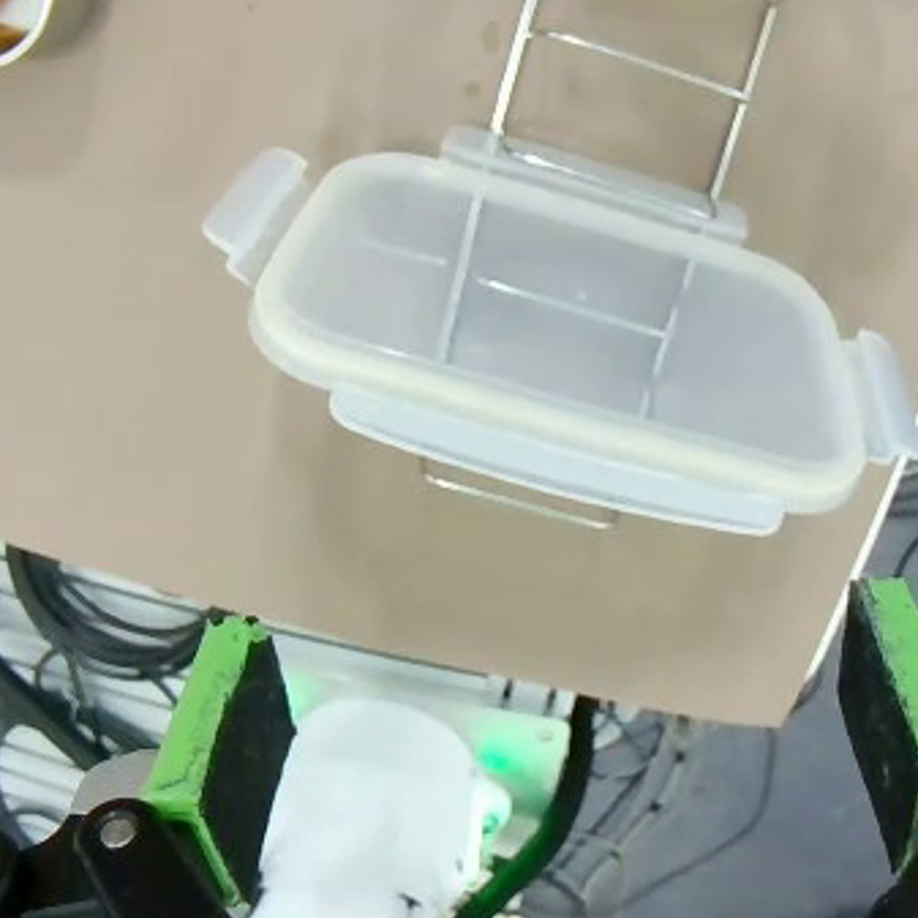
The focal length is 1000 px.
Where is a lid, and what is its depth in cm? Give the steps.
Location: (565, 344)
Edges: (210, 235), (917, 437)
Size in pixels = √((917 - 210)² + (437 - 235)²) = 735 px
Physical size ≈ 22.7 cm
Depth = focal length · physical size / size in pixels = 1000 · 22.7 / 735 = 30.9 cm
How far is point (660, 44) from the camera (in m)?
0.37
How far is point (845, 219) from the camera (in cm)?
39.6
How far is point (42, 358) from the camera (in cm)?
41.2
